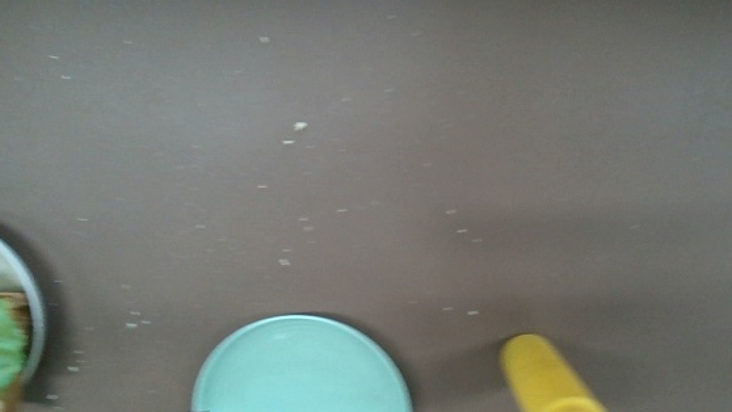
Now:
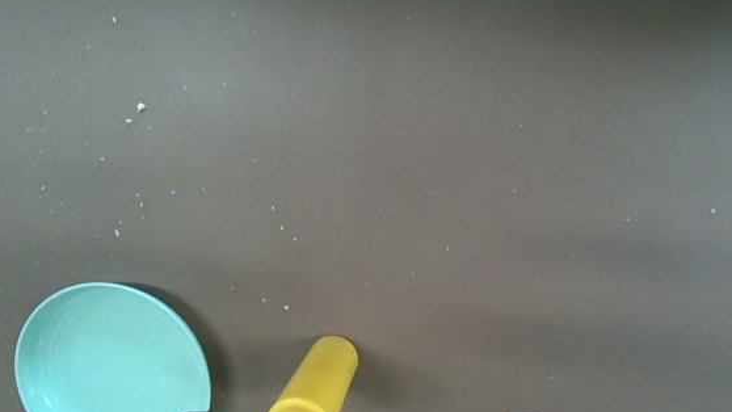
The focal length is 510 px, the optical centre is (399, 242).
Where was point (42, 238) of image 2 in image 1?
[203, 279]
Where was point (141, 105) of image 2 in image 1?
[298, 124]
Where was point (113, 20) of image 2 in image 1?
[262, 40]
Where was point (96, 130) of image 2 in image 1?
[253, 158]
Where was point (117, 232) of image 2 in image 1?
[285, 262]
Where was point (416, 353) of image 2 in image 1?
[611, 338]
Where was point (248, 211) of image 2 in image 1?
[424, 219]
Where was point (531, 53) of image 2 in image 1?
[703, 16]
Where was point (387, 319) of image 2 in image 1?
[579, 307]
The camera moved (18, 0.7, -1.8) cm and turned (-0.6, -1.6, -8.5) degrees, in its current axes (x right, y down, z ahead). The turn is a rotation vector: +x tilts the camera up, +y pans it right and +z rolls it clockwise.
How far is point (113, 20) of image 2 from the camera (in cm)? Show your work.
Match in image 1: (262, 40)
Lens distortion: small
Corrected for the turn = (262, 40) rotated by (0.6, 1.6, 8.5) degrees = (308, 18)
Disparity in x = 308 − 113 = 195 px
Pixels from centre = 308 − 399 = -91 px
Depth = (focal length × move right − pixels from centre × move ahead) ÷ disparity = (510 × 18 − (-91) × (-1.8)) ÷ 195 = (9180 − 163.8) ÷ 195 = 9016.2 ÷ 195 = 46.2 cm
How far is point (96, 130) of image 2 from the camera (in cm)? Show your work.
Match in image 1: (253, 158)
Lens distortion: small
Corrected for the turn = (253, 158) rotated by (0.6, 1.6, 8.5) degrees = (282, 134)
Disparity in x = 282 − 96 = 186 px
Pixels from centre = 282 − 399 = -117 px
Depth = (focal length × move right − pixels from centre × move ahead) ÷ disparity = (510 × 18 − (-117) × (-1.8)) ÷ 186 = (9180 − 210.6) ÷ 186 = 8969.4 ÷ 186 = 48.2 cm
